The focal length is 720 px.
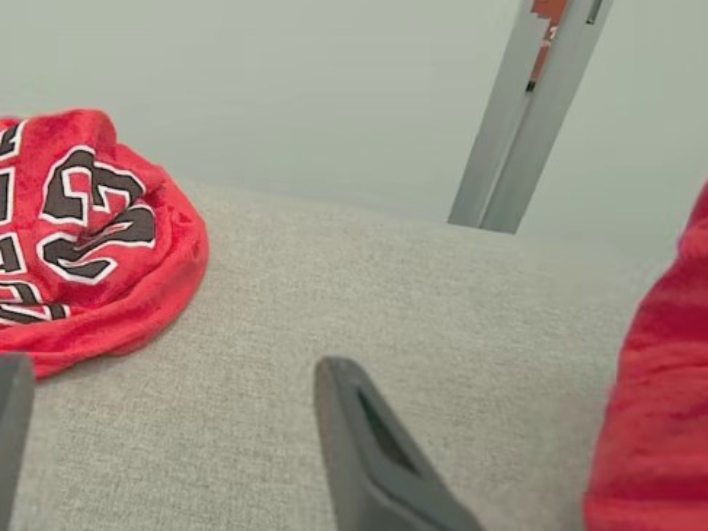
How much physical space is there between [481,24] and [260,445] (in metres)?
0.58

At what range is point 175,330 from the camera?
1.017 ft

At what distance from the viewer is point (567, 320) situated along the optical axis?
404mm

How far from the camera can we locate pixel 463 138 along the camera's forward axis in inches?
31.28

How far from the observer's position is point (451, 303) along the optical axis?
38.9cm

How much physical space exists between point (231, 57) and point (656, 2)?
0.39 m

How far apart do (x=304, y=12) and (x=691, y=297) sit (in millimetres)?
579

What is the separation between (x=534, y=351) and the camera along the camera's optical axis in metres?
0.36

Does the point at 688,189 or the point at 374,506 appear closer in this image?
the point at 374,506

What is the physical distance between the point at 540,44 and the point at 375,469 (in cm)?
73.5

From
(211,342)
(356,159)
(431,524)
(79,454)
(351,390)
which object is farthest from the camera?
(356,159)

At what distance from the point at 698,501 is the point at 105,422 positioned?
7.27 inches

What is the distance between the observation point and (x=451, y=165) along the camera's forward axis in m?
0.81

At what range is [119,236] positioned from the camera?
31.5cm

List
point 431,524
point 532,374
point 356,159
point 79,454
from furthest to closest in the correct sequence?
point 356,159 → point 532,374 → point 79,454 → point 431,524

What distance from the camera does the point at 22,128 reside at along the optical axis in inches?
12.25

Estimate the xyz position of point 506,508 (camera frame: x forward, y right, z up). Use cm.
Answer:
(26.8, 5.3, -8.7)

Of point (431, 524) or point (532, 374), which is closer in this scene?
point (431, 524)

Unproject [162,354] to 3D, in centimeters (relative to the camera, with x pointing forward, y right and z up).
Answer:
(29.4, -8.0, -3.7)

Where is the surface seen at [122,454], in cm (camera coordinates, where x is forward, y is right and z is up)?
(23.9, -8.1, -6.8)

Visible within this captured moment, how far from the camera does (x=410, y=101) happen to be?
77.3 centimetres

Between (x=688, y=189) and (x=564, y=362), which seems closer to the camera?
(x=564, y=362)

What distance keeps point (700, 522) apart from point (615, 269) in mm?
289
